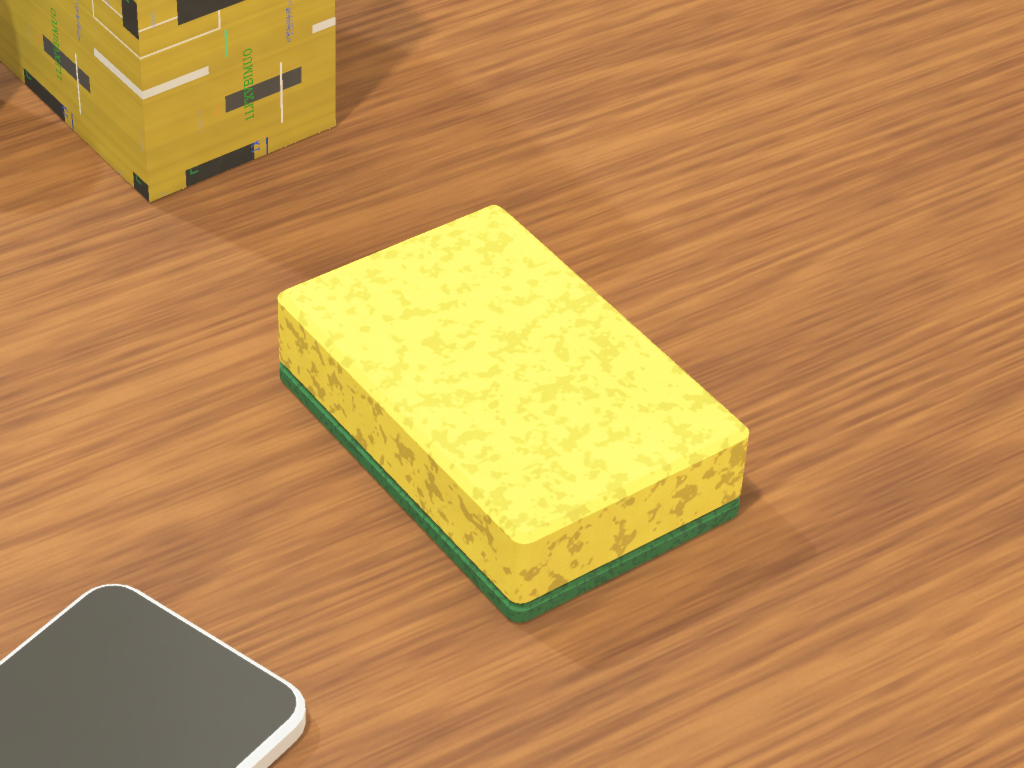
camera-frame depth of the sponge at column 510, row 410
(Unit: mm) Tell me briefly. Close to 685 millimeters.
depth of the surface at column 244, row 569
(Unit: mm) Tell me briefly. Close to 682 millimeters.
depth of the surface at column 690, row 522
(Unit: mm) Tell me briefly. Close to 693 millimeters.
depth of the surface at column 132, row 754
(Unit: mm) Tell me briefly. Close to 625 millimeters.
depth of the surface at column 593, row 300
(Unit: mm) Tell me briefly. Close to 719 millimeters.
